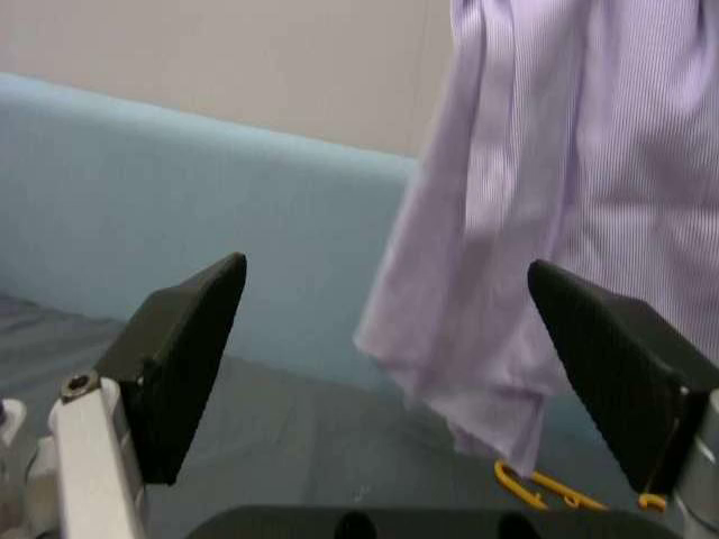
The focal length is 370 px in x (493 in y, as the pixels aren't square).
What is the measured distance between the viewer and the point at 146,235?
31.31 inches

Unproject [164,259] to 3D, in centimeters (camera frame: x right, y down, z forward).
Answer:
(-42.4, -2.0, 80.1)

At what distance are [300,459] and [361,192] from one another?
0.398 metres

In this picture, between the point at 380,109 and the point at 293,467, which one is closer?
the point at 293,467

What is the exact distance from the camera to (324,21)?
801 millimetres

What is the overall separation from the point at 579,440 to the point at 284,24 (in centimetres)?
90.6

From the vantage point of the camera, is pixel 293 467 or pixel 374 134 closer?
pixel 293 467

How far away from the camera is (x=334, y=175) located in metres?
0.740

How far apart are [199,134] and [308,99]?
0.806 ft

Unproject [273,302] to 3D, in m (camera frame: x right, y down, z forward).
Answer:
(-0.181, 0.050, 0.795)

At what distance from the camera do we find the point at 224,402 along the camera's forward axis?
609 millimetres

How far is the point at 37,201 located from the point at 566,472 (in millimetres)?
1157

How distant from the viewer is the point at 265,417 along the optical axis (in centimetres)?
60.6

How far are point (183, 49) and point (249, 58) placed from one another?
0.159 metres

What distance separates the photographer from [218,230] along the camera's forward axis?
780mm

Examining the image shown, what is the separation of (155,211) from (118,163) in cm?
10.8

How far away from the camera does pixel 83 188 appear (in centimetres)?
79.1

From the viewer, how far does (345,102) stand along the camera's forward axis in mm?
832

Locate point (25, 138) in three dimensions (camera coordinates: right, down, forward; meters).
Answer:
(-0.718, -0.217, 0.784)

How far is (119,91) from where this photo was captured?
873 millimetres

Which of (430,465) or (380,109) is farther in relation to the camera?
(380,109)
